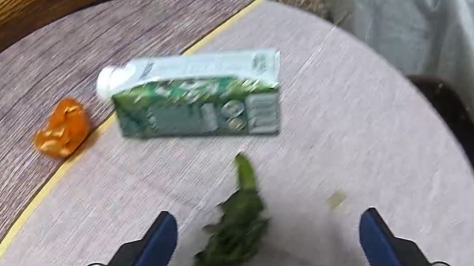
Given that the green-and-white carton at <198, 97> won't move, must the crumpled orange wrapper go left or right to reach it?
Right.
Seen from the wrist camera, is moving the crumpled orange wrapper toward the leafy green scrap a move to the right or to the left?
Right.
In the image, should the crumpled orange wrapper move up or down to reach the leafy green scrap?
Down.
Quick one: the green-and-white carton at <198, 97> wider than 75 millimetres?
No.
